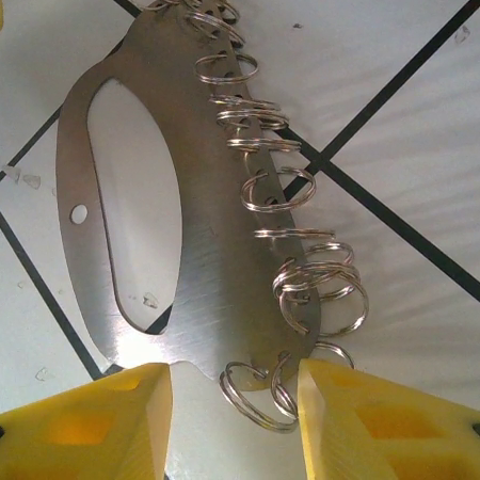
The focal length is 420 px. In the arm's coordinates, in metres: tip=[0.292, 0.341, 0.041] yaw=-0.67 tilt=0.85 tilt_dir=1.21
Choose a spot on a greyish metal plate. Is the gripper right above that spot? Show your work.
Greyish metal plate: pixel (227, 319)
Spot straight below the gripper: (268, 381)
Error right in the image ≈ -0.011 m
Error up in the image ≈ 0.018 m
Image right, in the arm's axes = (cos(yaw), sin(yaw)) = (cos(-0.67), sin(-0.67)) = (0.784, -0.621)
Image up, in the arm's axes = (-sin(yaw), cos(yaw)) = (0.621, 0.784)
Move = error right · image right + error up · image up = -0.011 · (0.784, -0.621) + 0.018 · (0.621, 0.784) = (0.003, 0.021) m
Target = tip + move = (0.292, 0.341) + (0.003, 0.021) = (0.295, 0.362) m
Distance to move = √(0.003² + 0.021²) = 0.021 m
Lined up (within 0.02 m)? 0.021 ≥ 0.02, so no
